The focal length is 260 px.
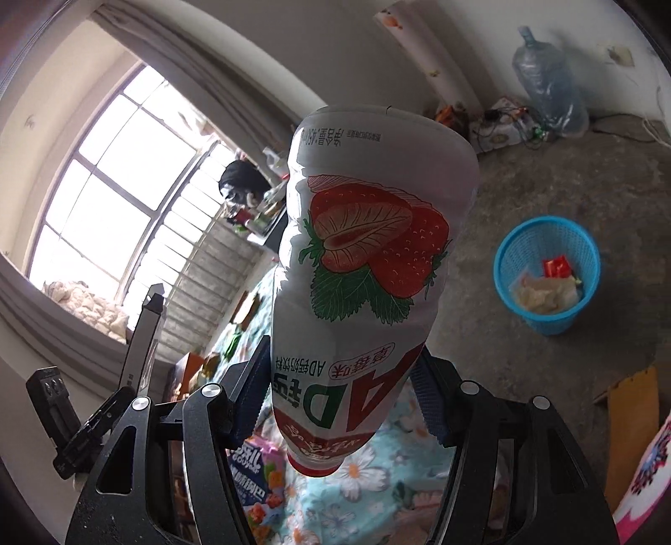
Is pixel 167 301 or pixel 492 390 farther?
pixel 167 301

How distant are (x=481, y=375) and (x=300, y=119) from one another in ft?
4.71

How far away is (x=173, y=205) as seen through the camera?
1.91 meters

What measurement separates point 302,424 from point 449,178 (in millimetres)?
104

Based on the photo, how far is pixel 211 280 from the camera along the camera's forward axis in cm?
227.0

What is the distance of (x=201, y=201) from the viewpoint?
6.692ft

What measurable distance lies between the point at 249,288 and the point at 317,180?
2.28 m

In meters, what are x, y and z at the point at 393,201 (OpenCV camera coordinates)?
(0.015, -0.023, 0.076)

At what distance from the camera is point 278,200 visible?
1.22 m

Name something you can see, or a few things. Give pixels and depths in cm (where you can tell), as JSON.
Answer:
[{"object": "strawberry drink bottle", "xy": [365, 259], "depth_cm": 7.9}, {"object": "blue basket", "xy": [547, 275], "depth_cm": 50.9}, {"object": "floor", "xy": [566, 180]}]

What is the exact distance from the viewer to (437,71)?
2.795 ft

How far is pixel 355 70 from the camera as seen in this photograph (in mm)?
1007

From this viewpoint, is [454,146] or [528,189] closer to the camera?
[454,146]

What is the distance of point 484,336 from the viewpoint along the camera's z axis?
2.091ft

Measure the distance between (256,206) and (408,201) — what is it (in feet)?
5.00

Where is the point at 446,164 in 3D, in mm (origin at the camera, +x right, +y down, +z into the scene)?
(32, -35, 71)

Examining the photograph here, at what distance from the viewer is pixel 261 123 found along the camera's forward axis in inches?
47.41

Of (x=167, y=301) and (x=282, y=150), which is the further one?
(x=167, y=301)
